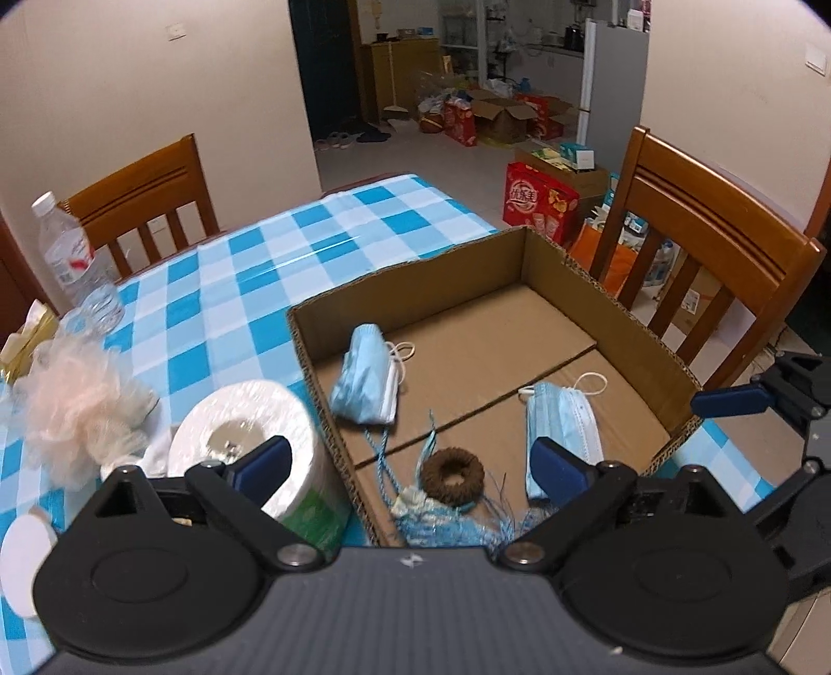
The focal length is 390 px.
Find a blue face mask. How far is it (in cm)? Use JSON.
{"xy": [364, 392], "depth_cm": 28.9}
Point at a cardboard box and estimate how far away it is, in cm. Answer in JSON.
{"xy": [503, 120], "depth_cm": 261.0}
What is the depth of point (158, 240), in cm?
169.3
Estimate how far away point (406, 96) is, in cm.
315.1
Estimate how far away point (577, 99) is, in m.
3.223
